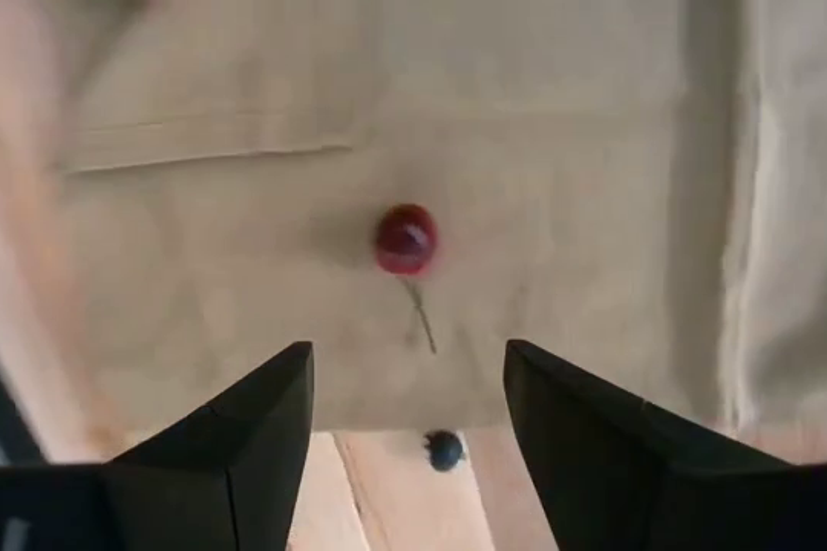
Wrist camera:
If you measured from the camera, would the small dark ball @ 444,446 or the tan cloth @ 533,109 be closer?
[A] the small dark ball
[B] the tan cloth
B
